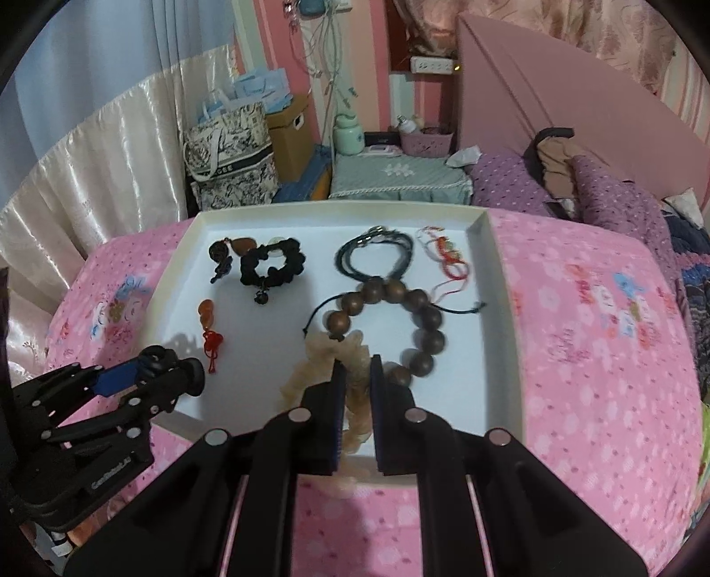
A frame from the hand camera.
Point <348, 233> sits 28.0 cm from the camera.
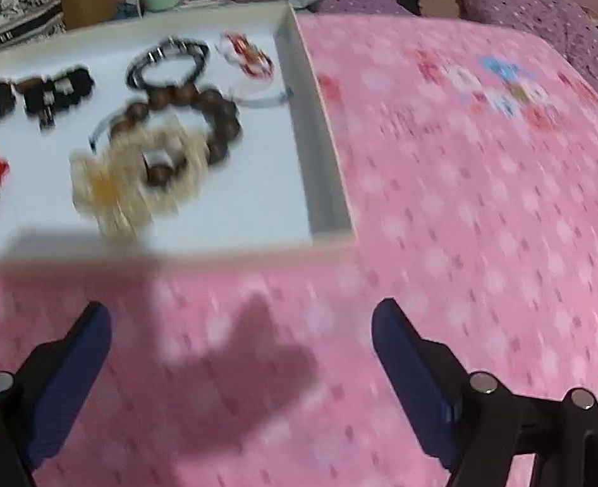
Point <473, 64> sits 31.0 cm from the camera.
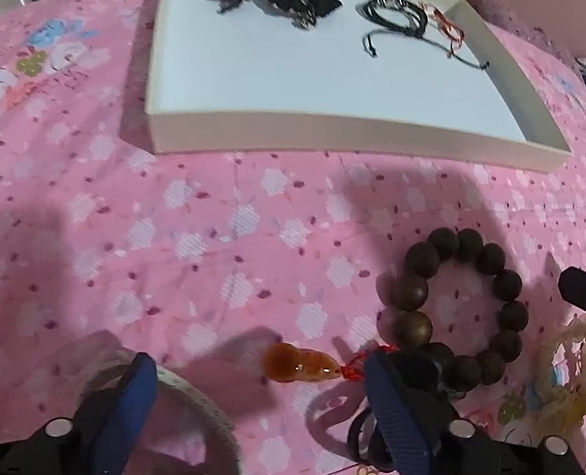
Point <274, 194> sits 19.0 cm from the camera.
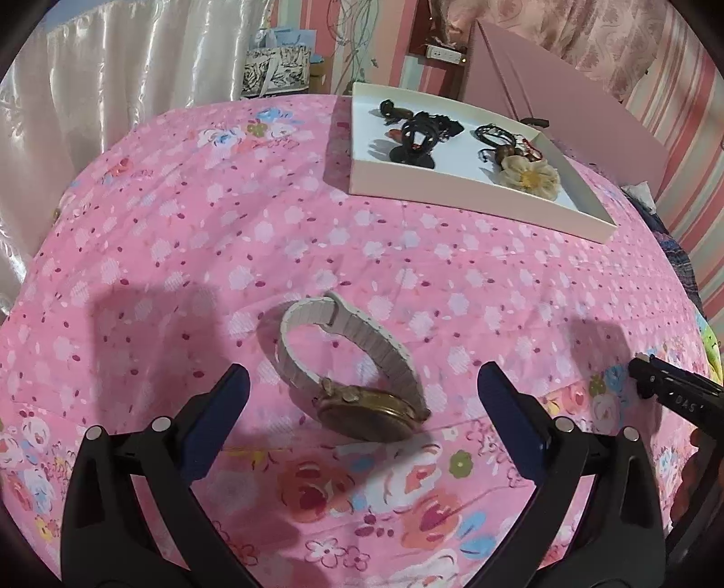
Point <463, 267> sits 19.3 cm from the camera.
